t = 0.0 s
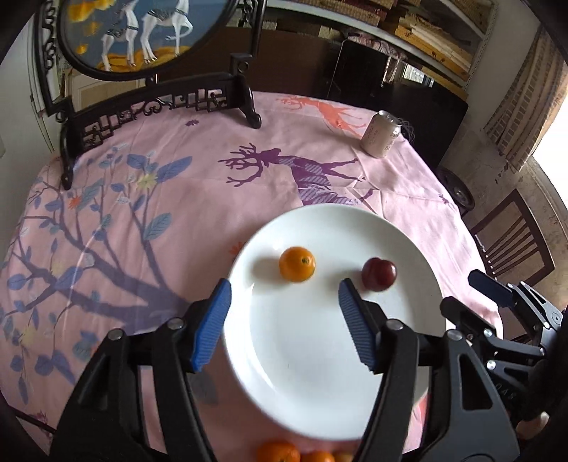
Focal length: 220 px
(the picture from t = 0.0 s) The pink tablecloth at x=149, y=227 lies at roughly 22 cm from the camera.
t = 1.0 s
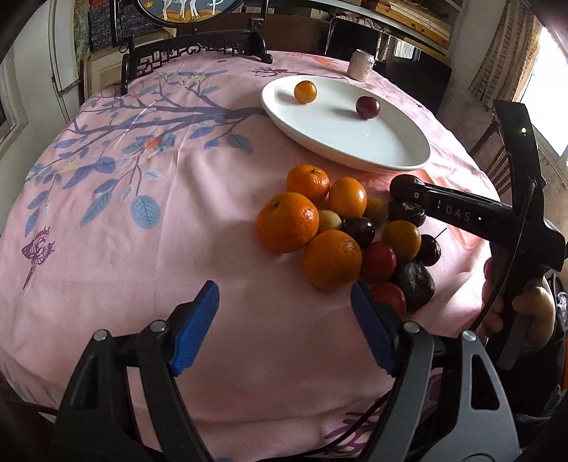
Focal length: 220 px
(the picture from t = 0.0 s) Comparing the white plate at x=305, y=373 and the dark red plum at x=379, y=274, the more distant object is the dark red plum.
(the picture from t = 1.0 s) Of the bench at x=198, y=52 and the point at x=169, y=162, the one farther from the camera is the bench at x=198, y=52.
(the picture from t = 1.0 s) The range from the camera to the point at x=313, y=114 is 28 cm.
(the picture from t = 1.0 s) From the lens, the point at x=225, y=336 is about 12 cm away.
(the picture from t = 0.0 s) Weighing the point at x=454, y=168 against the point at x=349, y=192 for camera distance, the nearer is the point at x=349, y=192.
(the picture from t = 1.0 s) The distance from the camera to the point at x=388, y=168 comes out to 20 cm.
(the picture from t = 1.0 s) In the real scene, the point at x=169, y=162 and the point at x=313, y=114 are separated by 21 cm, point to point.
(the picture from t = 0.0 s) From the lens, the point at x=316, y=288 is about 22 cm away.
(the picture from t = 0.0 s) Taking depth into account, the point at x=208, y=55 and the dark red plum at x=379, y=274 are 109 cm apart.
